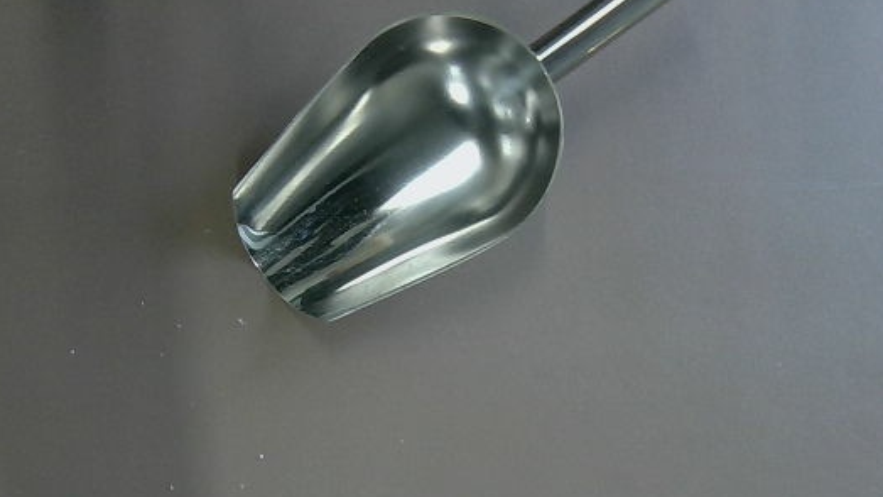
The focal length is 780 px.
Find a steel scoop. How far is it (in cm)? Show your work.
Location: (400, 163)
Endpoints: (418, 17), (558, 157)
Apparent span = sqrt((558 - 418)**2 + (157 - 17)**2) = 198 px
True span ~ 8.1 cm
Depth = focal length * true span / apparent span = 780 * 8.1 / 198 = 31.9 cm
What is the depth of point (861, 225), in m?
0.382
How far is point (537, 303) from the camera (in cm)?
36.9
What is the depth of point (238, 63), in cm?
34.9
